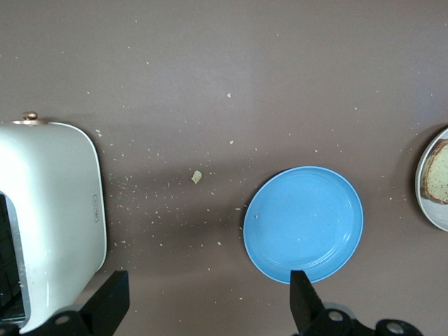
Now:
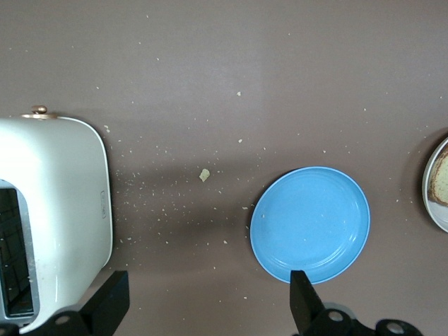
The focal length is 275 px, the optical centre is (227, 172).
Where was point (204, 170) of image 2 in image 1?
[196, 172]
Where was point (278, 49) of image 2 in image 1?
[267, 50]
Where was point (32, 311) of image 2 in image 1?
[23, 316]
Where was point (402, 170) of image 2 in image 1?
[394, 168]
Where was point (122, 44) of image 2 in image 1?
[112, 49]
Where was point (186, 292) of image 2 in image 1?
[182, 294]
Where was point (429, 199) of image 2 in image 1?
[422, 197]
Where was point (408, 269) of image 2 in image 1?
[404, 266]
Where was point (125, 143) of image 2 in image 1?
[117, 147]
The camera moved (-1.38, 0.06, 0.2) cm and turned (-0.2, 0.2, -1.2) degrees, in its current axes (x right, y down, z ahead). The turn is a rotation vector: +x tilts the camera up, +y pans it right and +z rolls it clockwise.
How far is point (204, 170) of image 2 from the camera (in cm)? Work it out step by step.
In image 1: (196, 172)
Lens distortion: small
Without the rotation = (196, 172) rotated by (0.2, -0.2, 1.2) degrees = (195, 170)
Parallax in x = 195 − 204 = -9 px, too small to triangulate
Depth ≈ 41.9 cm
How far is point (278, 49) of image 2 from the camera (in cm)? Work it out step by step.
In image 1: (267, 50)
Lens distortion: small
Without the rotation = (267, 50) rotated by (0.2, -0.2, 1.2) degrees = (269, 50)
Parallax in x = 269 − 278 = -9 px, too small to triangulate
Depth ≈ 39.9 cm
